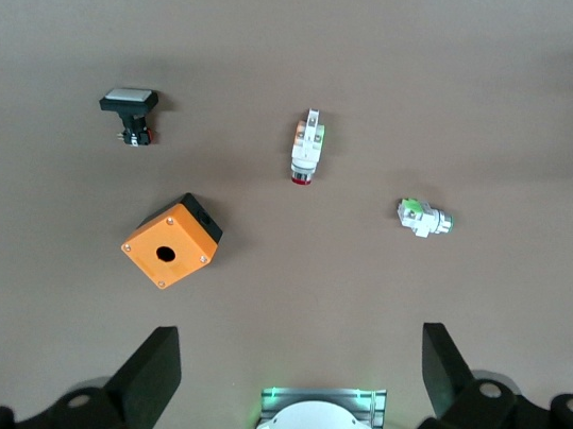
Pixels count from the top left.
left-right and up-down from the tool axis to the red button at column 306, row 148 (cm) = left by 1.5 / up by 7.0
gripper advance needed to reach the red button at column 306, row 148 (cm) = 28.9
